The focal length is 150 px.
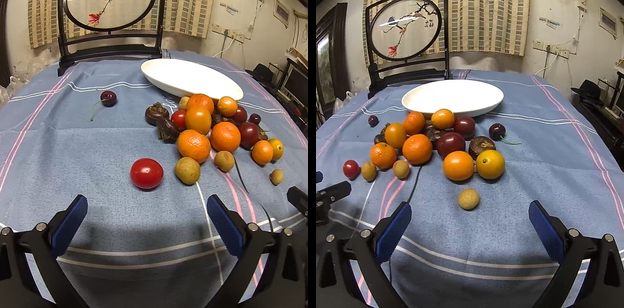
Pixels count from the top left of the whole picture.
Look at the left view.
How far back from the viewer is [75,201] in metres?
0.088

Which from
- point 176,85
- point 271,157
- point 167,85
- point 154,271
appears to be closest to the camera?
point 154,271

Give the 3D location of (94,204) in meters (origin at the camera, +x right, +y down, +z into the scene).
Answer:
(-0.059, 0.051, 0.130)

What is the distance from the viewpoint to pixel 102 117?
0.709ft

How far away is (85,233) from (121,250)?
3.8cm

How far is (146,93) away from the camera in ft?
0.903

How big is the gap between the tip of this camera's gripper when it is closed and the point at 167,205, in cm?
2.7

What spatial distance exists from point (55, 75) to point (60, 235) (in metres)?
0.484

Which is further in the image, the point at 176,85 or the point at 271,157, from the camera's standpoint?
the point at 176,85

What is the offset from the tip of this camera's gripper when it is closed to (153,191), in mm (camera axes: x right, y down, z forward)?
(6, 3, 17)

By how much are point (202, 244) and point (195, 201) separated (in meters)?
0.047

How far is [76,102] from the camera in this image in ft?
0.784

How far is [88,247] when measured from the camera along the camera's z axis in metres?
0.102

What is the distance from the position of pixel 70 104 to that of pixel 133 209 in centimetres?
22.6

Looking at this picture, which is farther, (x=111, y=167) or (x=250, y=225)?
(x=111, y=167)

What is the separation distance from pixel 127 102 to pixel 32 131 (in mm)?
181

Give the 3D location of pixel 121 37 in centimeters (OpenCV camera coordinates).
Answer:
(-10.1, -39.3, 36.3)

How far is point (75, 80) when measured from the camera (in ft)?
0.924

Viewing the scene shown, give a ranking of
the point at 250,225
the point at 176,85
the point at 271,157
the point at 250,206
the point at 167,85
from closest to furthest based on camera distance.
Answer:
the point at 250,225 < the point at 250,206 < the point at 271,157 < the point at 167,85 < the point at 176,85

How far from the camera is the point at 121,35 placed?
0.357 m

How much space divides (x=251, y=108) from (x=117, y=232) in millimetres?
401

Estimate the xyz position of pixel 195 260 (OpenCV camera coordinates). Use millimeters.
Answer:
(40, 96, 102)

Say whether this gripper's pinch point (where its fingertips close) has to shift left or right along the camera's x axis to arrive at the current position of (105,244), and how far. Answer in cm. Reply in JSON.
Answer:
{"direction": "left", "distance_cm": 3.6}

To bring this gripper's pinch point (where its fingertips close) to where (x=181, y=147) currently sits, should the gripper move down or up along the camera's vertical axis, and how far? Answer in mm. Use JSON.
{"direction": "up", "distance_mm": 43}

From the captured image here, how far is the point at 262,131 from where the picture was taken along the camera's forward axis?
0.706ft

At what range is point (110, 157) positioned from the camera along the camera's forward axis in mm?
169

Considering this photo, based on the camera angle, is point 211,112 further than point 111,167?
Yes
